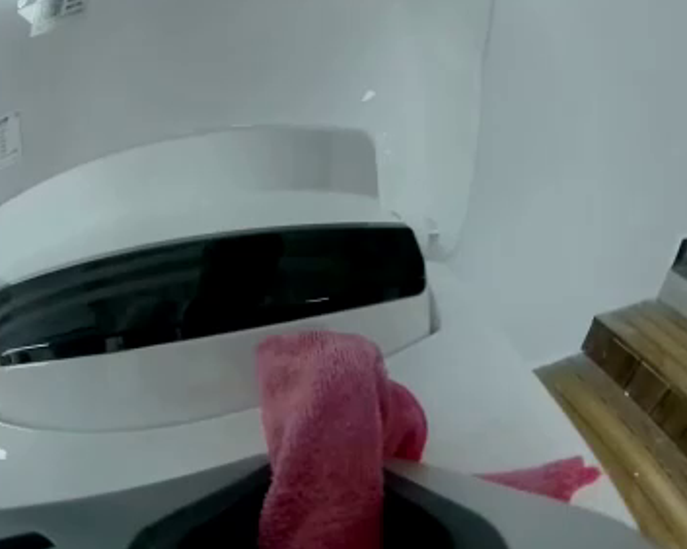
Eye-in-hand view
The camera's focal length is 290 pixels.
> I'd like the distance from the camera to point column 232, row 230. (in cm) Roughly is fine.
14cm.
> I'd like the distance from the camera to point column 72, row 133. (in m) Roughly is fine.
0.15m.
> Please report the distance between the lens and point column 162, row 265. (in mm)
122mm.
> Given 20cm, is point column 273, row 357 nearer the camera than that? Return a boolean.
True
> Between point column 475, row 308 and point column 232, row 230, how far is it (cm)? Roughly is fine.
14cm.
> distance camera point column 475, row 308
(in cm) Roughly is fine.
16cm.
